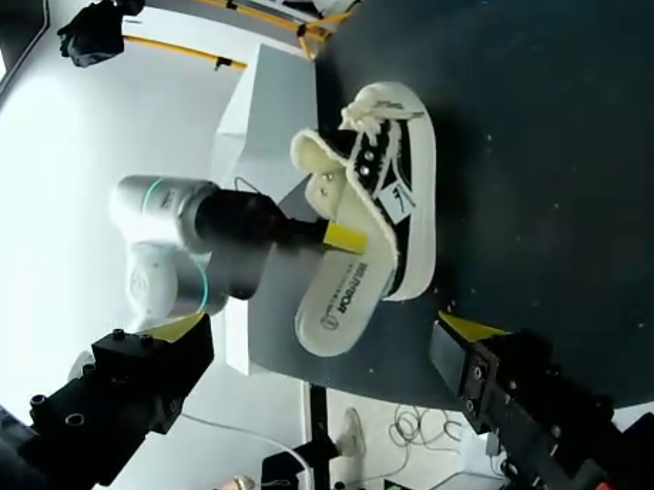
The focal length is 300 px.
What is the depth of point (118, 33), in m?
1.021
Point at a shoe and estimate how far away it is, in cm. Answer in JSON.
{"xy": [376, 160], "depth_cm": 27.9}
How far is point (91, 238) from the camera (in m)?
1.260
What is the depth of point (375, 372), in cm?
32.5
